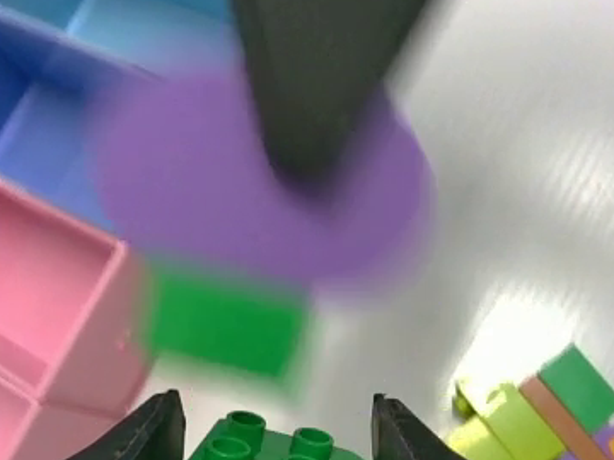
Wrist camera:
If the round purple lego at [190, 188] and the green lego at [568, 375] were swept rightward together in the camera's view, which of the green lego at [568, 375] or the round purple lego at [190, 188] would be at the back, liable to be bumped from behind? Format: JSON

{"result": "the round purple lego"}

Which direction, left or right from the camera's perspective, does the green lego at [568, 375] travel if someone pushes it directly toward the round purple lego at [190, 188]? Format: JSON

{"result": "left"}

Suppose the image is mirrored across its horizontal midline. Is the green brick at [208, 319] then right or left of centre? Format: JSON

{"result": "left"}

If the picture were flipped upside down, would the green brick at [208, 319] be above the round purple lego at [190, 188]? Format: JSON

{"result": "yes"}

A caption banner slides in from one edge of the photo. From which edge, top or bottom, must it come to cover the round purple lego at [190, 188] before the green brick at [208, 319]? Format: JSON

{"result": "top"}

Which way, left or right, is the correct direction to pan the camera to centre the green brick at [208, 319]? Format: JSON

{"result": "left"}

